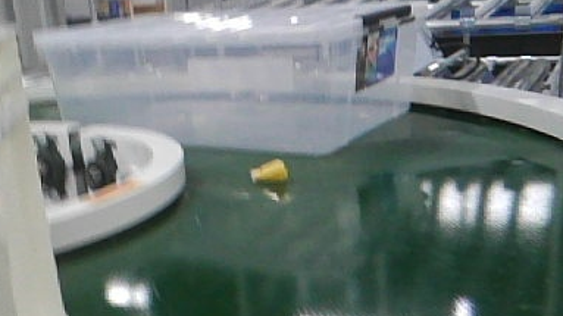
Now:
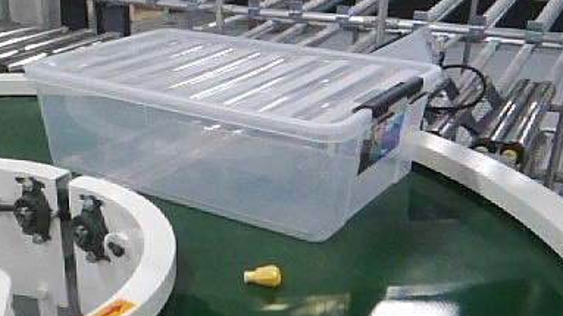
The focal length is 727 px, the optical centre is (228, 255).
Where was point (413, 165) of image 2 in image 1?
[412, 105]
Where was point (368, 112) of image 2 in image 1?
[358, 21]
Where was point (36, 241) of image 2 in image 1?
[52, 202]
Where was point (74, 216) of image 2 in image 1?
[87, 164]
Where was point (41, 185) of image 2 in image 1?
[55, 142]
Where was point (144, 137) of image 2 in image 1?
[150, 87]
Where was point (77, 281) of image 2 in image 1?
hidden
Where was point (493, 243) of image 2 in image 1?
[494, 140]
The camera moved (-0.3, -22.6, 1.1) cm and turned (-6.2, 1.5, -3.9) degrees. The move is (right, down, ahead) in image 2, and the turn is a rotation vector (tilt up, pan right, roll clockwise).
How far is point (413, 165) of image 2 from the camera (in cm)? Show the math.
Same point in image 1: (412, 105)
Lens distortion: small
With the camera's turn undone = (412, 105) rotated by (6.2, -1.5, 3.9) degrees = (409, 35)
Parallax in y = 35 − 165 = -130 px
Pixels from centre = 35 − 255 = -220 px
Depth = (focal length × move down − pixels from centre × move ahead) ÷ parallax = (727 × (-22.6) − (-220) × 1.1) ÷ (-130) = (-16430.2 − (-242)) ÷ (-130) = -16188.2 ÷ (-130) = 124.5 cm
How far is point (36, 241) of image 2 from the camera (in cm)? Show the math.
Same point in image 1: (52, 202)
Lens distortion: small
With the camera's turn undone = (52, 202) rotated by (6.2, -1.5, 3.9) degrees = (36, 109)
Parallax in y = 109 − 241 = -132 px
Pixels from centre = 109 − 255 = -146 px
Depth = (focal length × move down − pixels from centre × move ahead) ÷ parallax = (727 × (-22.6) − (-146) × 1.1) ÷ (-132) = (-16430.2 − (-160.6)) ÷ (-132) = -16269.6 ÷ (-132) = 123.3 cm
